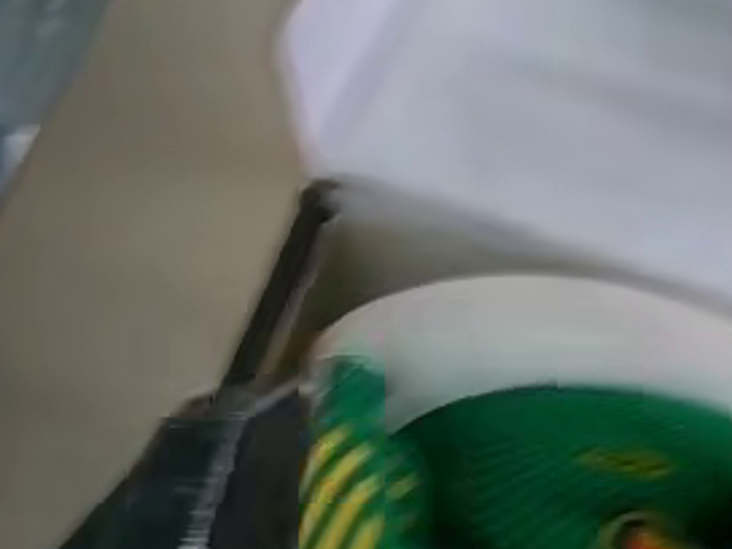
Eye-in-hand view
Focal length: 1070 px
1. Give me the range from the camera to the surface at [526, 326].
About 0.194 meters.
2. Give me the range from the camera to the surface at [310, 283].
About 0.223 meters.
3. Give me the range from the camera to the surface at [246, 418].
About 0.084 meters.
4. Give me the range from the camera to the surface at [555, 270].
About 0.220 meters.
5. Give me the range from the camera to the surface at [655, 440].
About 0.192 meters.
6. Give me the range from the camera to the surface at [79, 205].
About 0.290 meters.
